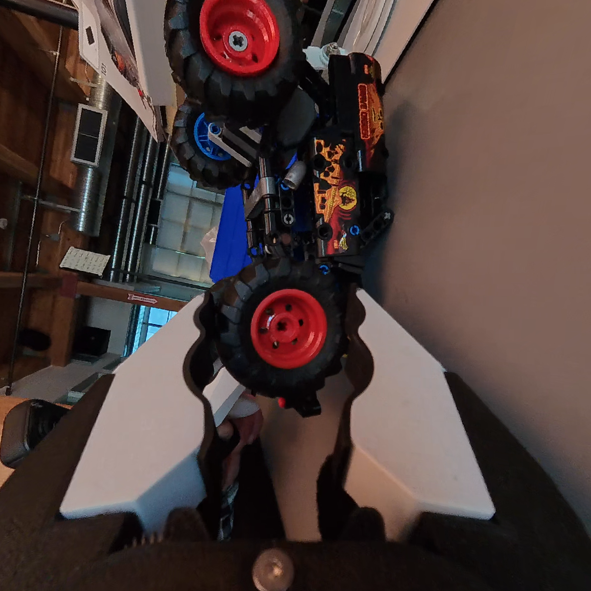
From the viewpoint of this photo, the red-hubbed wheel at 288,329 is 13 cm away.
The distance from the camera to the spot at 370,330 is 11 cm.
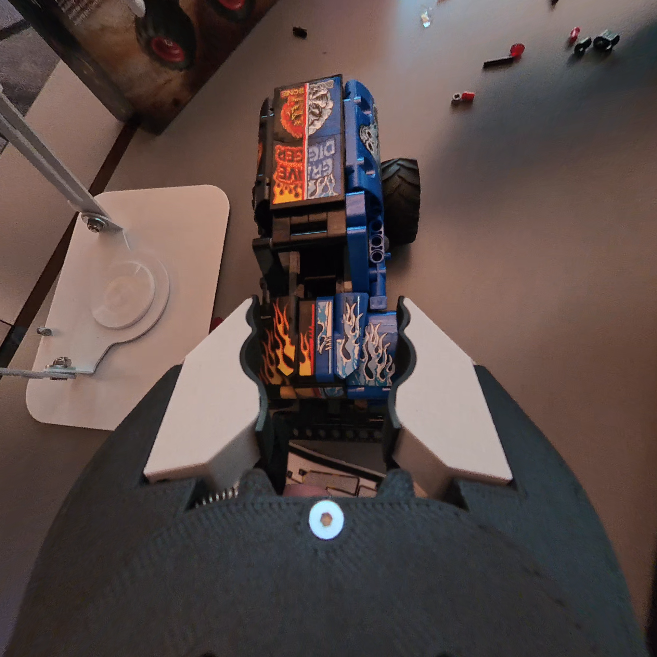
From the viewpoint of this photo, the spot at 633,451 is 16 cm away.
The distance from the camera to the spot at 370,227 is 13 cm.
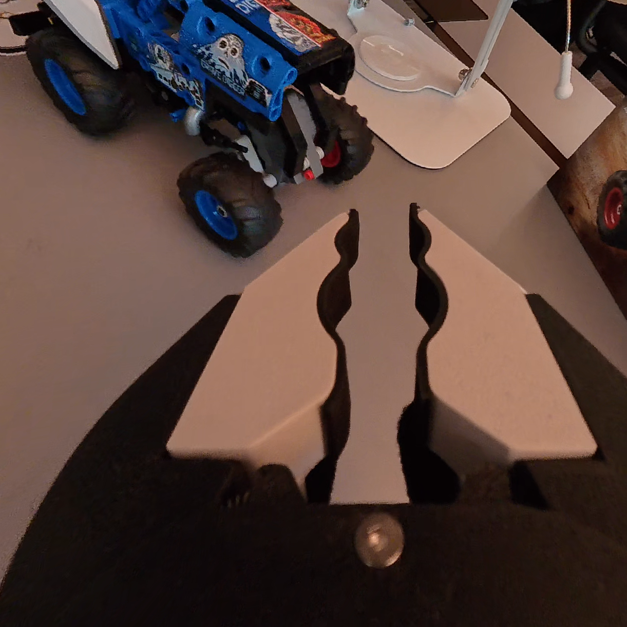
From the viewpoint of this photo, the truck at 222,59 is 18 cm away.
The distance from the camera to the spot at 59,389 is 21 cm.
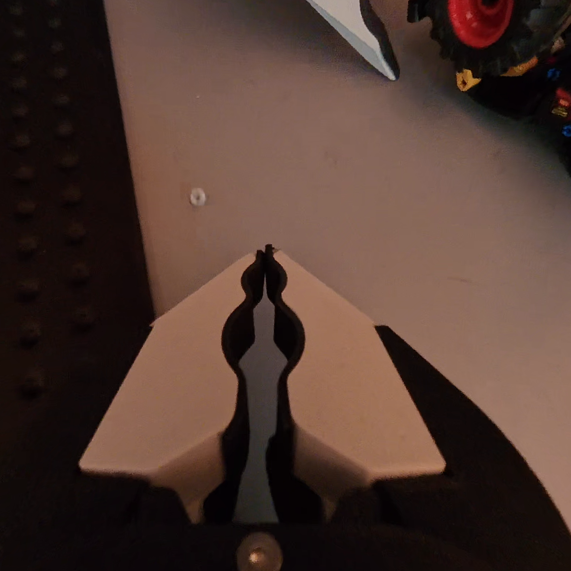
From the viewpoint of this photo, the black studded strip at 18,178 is 19 cm away.
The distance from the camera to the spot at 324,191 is 20 cm.
